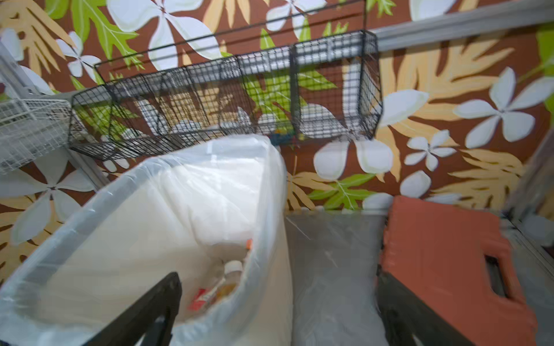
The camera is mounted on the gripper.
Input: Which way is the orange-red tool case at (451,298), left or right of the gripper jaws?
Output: Pretty sure it's right.
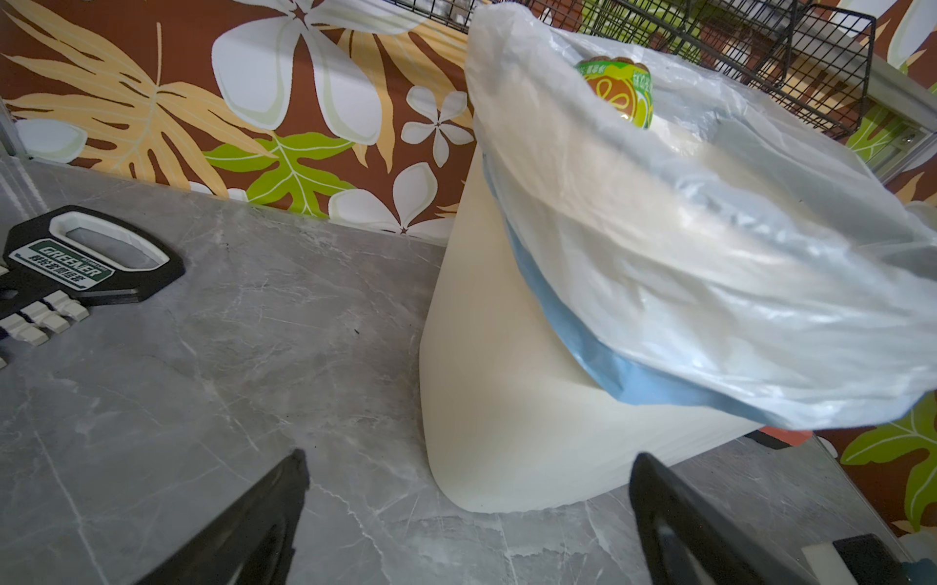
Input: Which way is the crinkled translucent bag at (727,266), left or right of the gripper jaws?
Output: Pretty sure it's right.
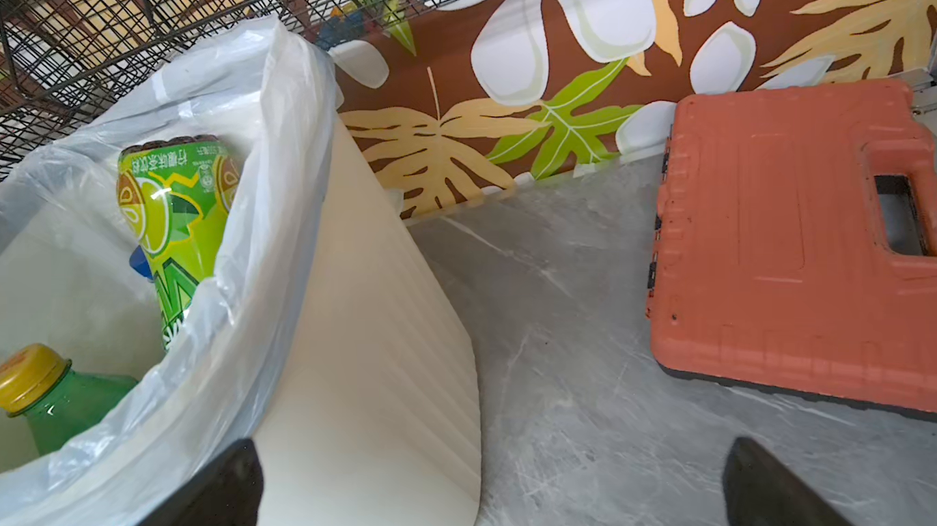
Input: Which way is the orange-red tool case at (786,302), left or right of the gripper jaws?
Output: Pretty sure it's right.
